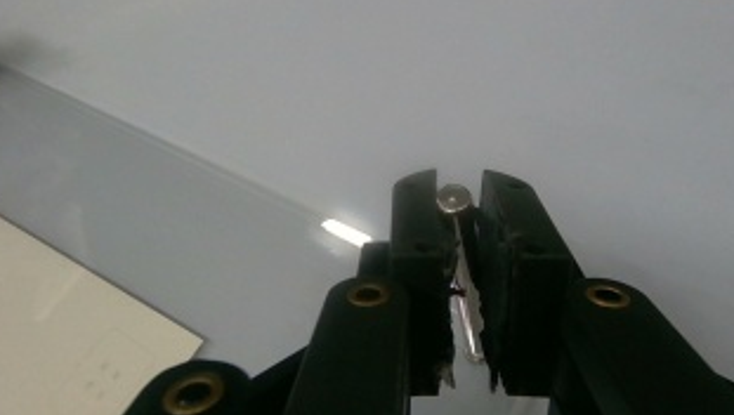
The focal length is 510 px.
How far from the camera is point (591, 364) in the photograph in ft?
0.201

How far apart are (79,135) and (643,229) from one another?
0.801 ft

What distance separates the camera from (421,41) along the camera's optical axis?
8.81 inches

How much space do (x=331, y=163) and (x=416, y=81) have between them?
5.1cm

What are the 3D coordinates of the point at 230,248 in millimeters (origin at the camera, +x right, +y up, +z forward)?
(-47, -14, 184)

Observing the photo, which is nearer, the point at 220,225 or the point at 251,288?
the point at 251,288

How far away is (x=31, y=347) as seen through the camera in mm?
182

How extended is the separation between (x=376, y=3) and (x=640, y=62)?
5.04 inches

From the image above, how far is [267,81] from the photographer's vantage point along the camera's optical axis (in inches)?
9.30

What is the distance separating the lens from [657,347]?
0.060 metres

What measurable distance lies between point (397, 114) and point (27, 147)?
0.182 meters

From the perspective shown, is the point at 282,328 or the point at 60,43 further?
the point at 60,43

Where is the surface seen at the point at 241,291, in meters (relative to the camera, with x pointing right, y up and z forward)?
(-0.040, -0.027, 0.172)

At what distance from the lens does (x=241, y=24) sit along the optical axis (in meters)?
0.271

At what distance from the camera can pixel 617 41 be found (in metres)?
0.191

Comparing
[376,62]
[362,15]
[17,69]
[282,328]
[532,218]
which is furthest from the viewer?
[17,69]

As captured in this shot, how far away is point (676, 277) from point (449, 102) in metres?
0.101

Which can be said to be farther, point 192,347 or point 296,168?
point 296,168

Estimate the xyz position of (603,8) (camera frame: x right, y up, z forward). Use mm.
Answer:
(99, 84, 205)

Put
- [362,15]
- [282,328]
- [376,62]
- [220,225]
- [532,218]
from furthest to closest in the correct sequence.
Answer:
[362,15] > [376,62] > [220,225] > [282,328] > [532,218]

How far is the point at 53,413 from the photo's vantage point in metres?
0.165

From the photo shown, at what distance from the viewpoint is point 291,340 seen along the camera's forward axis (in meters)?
0.155

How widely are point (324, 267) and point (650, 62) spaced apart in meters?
0.139
